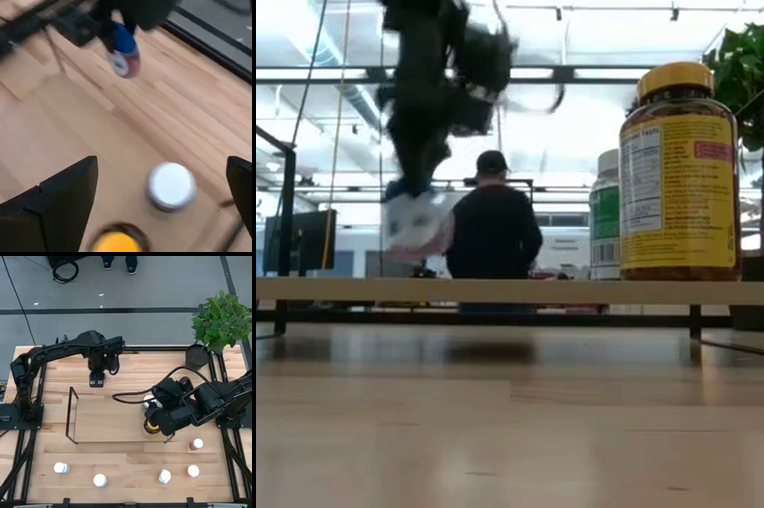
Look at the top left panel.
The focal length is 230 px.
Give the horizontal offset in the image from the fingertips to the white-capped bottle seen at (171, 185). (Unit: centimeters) Right 2.2 centimeters
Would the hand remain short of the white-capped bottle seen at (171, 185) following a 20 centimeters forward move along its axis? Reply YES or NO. NO
